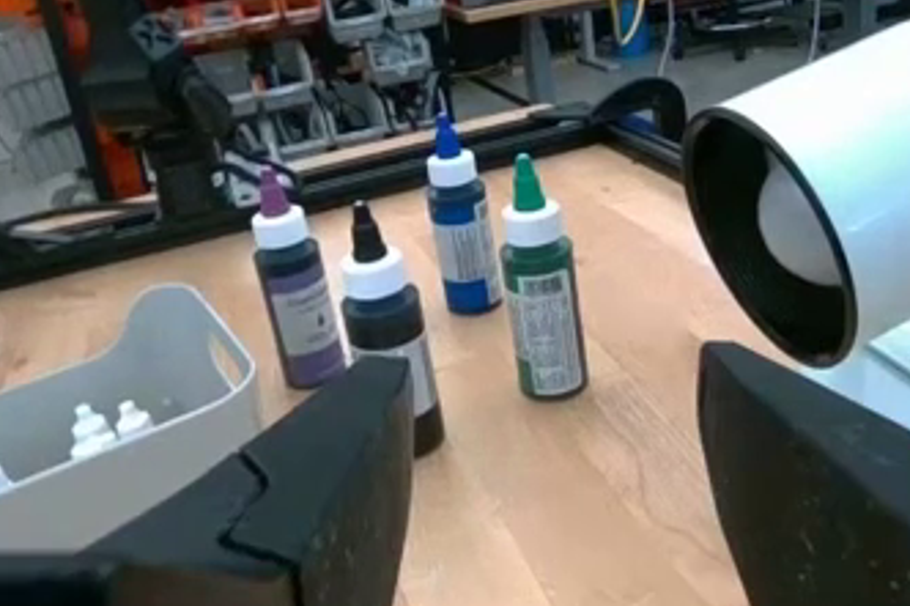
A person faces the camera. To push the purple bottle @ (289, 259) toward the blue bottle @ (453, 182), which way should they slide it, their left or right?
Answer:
Left.
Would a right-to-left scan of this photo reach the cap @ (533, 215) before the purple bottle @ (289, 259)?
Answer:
Yes.
